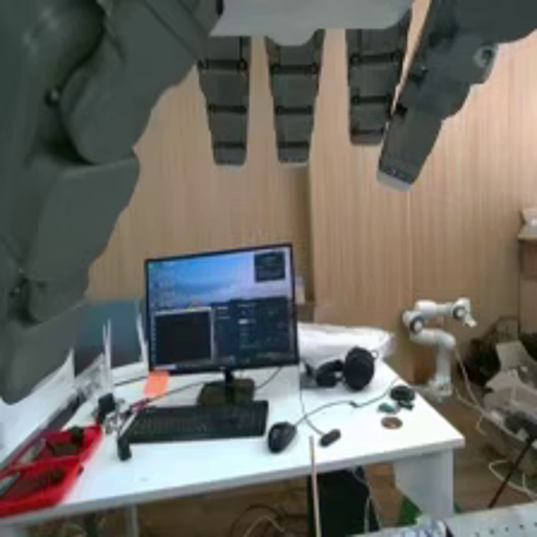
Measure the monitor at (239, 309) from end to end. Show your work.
Physical size ≈ 53.9 cm
Edge pixels: (147, 315), (293, 306)
Apparent size = √((293 − 147)² + (315 − 306)²) = 146 px
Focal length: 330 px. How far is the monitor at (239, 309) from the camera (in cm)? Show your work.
Depth = focal length × physical size ÷ apparent size = 330 × 53.9 ÷ 146 = 121.8 cm
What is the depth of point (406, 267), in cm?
283.7
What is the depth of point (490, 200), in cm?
296.4
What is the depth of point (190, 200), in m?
2.862
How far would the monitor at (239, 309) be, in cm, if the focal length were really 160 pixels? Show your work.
Depth = focal length × physical size ÷ apparent size = 160 × 53.9 ÷ 146 = 59.1 cm
